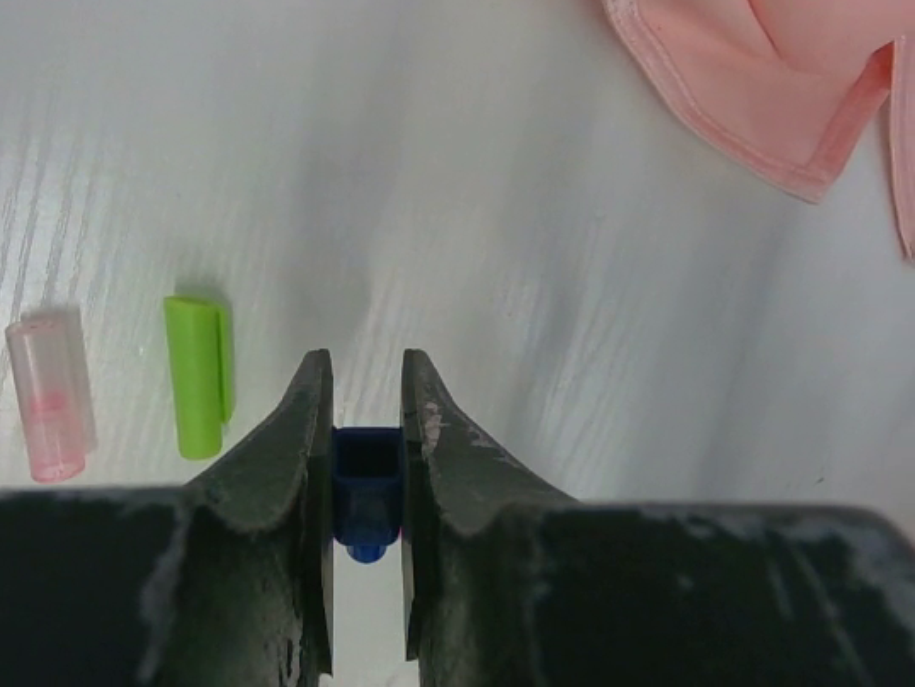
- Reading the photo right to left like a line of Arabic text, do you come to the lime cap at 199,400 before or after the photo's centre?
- after
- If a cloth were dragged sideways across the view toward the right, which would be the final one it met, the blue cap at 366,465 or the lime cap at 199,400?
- the blue cap
